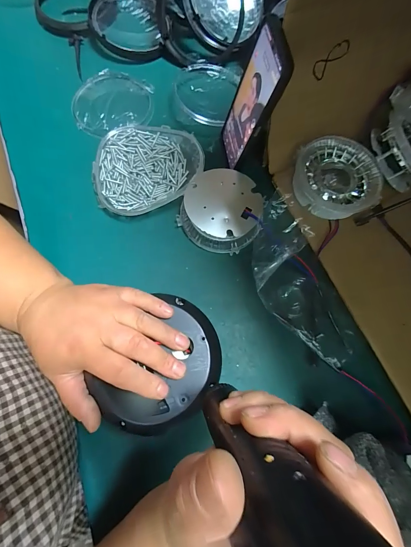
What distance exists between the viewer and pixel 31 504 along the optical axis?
20.0 cm

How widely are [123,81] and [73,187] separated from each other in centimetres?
67.4

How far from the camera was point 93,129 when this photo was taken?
0.420 metres

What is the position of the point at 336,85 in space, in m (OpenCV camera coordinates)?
(0.162, -0.233, 0.344)

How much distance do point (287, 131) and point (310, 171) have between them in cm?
6.1

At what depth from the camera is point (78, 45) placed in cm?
48.0

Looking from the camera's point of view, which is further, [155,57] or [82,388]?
[155,57]

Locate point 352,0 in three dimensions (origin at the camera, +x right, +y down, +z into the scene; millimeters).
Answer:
(141, -263, 267)

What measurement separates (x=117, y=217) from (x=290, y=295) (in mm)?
253

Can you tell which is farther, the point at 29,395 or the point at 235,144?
the point at 235,144

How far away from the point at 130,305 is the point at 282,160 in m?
0.295

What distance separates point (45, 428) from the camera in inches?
9.30

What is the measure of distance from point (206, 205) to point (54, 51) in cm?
60.3

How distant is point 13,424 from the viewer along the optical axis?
219 millimetres

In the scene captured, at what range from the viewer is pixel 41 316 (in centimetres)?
24.4

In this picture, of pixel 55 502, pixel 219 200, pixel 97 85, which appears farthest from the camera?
pixel 97 85

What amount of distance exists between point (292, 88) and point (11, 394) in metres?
0.417

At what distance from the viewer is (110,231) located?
1153 mm

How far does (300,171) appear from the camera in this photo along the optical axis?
0.386 m

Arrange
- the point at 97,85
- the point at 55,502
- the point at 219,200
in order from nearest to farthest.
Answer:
1. the point at 55,502
2. the point at 219,200
3. the point at 97,85

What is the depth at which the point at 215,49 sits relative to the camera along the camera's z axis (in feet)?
1.523

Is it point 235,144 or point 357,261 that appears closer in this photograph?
point 235,144

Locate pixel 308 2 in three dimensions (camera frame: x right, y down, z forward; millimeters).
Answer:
(95, -250, 256)
